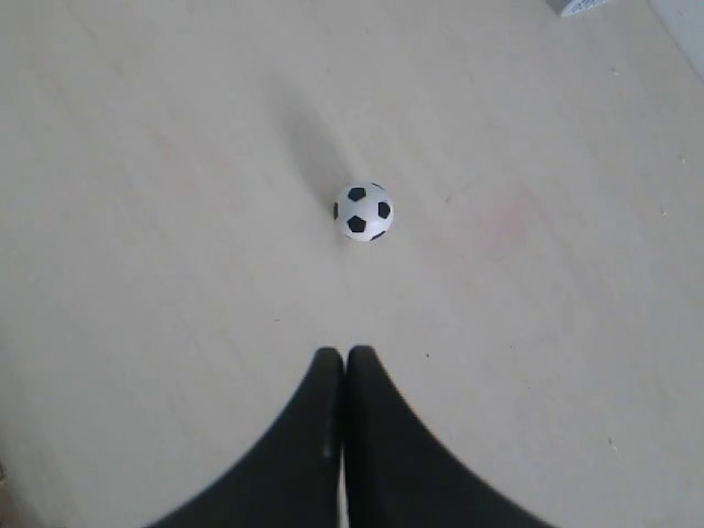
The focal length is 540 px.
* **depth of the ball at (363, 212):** 12.0 in
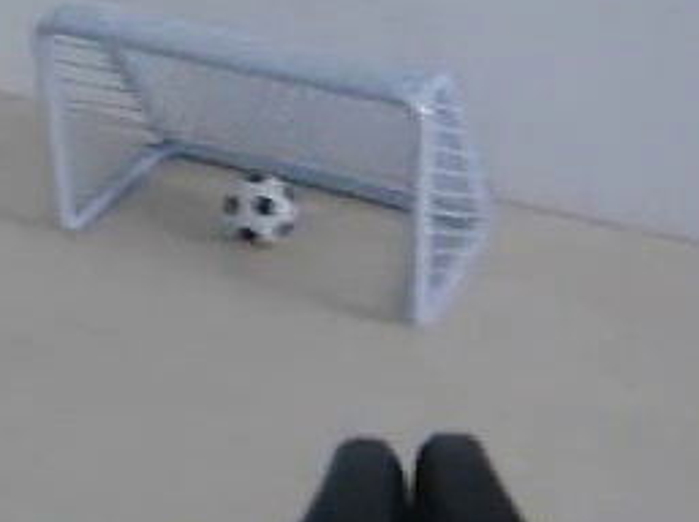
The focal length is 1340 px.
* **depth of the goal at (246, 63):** 23.3 in
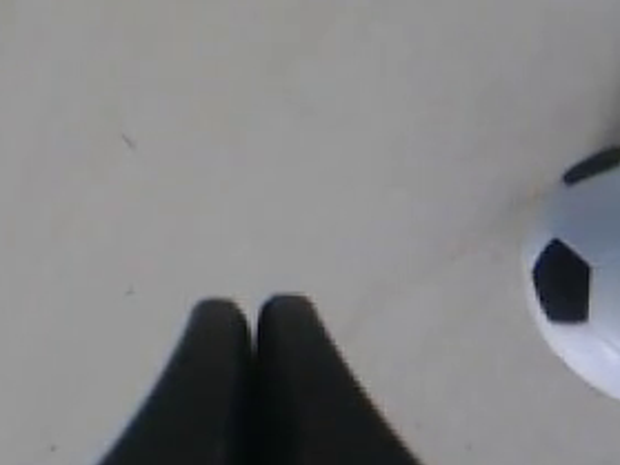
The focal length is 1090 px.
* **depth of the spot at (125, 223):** 6.9 in
